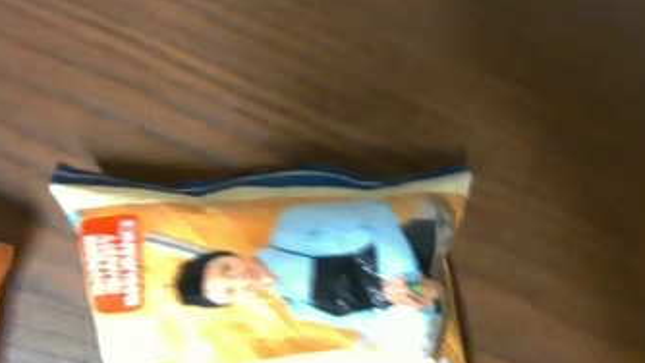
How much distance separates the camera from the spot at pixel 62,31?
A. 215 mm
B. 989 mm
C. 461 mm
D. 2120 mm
A.
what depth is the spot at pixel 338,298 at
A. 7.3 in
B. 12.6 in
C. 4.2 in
A.
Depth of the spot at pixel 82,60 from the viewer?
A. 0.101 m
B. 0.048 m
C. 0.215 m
C.
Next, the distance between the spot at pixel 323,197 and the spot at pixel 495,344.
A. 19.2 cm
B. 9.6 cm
B.
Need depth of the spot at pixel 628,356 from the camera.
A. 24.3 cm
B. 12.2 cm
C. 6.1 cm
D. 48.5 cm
A.
